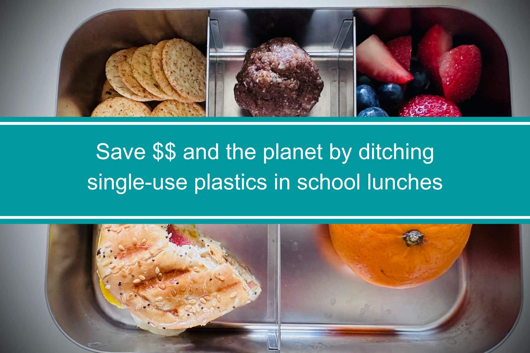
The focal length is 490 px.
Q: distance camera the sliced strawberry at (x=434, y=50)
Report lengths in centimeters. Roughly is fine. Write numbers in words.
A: twenty-four centimetres
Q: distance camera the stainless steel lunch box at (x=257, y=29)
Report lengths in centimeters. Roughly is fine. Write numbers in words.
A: twenty-four centimetres
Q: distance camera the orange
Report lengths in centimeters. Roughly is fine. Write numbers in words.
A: twenty-one centimetres
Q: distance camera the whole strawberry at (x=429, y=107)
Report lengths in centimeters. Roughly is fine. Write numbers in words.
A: twenty-three centimetres
